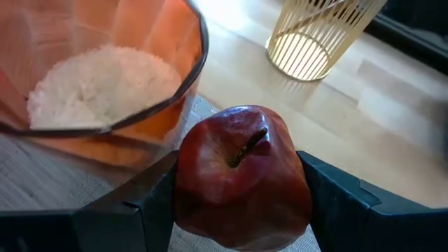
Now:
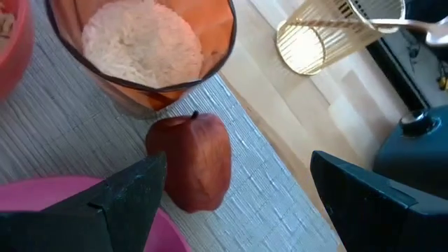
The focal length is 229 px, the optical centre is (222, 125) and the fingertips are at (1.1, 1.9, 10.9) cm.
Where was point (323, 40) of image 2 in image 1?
[316, 38]
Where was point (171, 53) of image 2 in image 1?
[143, 92]
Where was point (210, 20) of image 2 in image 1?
[179, 45]
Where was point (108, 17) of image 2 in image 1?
[61, 75]
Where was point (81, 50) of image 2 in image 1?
[26, 122]
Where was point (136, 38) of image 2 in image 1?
[98, 88]
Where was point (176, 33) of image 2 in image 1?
[145, 70]
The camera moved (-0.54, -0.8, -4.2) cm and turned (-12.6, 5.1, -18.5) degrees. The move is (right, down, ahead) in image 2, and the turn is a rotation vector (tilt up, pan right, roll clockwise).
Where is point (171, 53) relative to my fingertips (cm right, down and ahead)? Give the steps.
In image 1: (143, 92)
Lens distortion: small
With the camera's turn undone = (143, 92) rotated by (12.6, -5.1, 18.5) degrees = (138, 6)
Shift in y = 6 - 53 = -47 px
Pixels from centre = 6 - 125 = -119 px
Depth = (focal length · move down - pixels from centre · move ahead) / shift = (229 · (-0.8) - (-119) · (-4.2)) / (-47) = (-183.2 - 499.8) / (-47) = -683 / (-47) = 14.5 cm
Right of the camera = (x - centre x) · depth / focal length = (171 - 222) · 14.5 / 229 = -3.2 cm
Down from the camera = (y - centre y) · depth / focal length = (53 - 125) · 14.5 / 229 = -4.6 cm
Offset = (right, down, depth) - fingertips = (-3.2, -4.6, 14.5) - (1.1, 1.9, 10.9) = (-4.3, -6.5, 3.6) cm
Between the fingers? no
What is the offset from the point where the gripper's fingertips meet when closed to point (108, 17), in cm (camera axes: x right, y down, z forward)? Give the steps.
In image 1: (61, 75)
Lens distortion: small
With the camera's turn undone = (61, 75) rotated by (12.6, -5.1, 18.5) degrees = (47, -50)
Shift in y = -50 - 17 = -67 px
Pixels from centre = -50 - 125 = -175 px
Depth = (focal length · move down - pixels from centre · move ahead) / shift = (229 · (-0.8) - (-175) · (-4.2)) / (-67) = (-183.2 - 735) / (-67) = -918.2 / (-67) = 13.7 cm
Right of the camera = (x - centre x) · depth / focal length = (108 - 222) · 13.7 / 229 = -6.8 cm
Down from the camera = (y - centre y) · depth / focal length = (17 - 125) · 13.7 / 229 = -6.5 cm
Offset = (right, down, depth) - fingertips = (-6.8, -6.5, 13.7) - (1.1, 1.9, 10.9) = (-7.9, -8.4, 2.8) cm
Between the fingers? no
